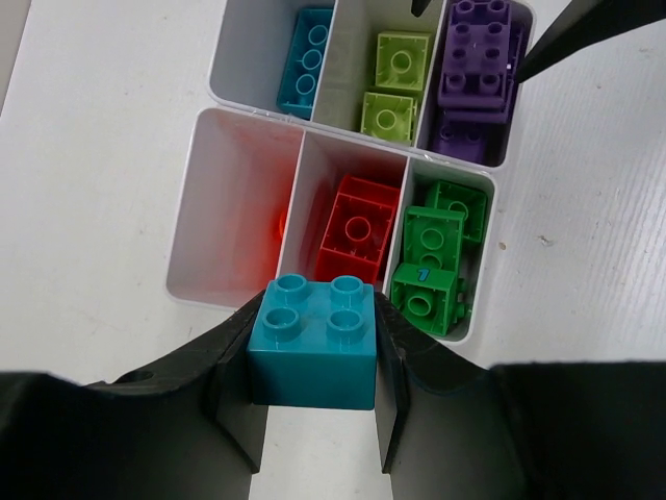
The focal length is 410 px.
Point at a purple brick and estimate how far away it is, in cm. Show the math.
Pixel: (472, 83)
Edges: (444, 52), (508, 56)
Size in pixels = √((508 - 444)² + (56 - 52)²) = 64 px
Real size ≈ 3.2 cm
Distance = focal length · real size / size in pixels = 410 · 3.2 / 64 = 20.5 cm
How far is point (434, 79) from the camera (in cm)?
21.7
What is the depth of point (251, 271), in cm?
26.9
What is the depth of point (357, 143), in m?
0.20
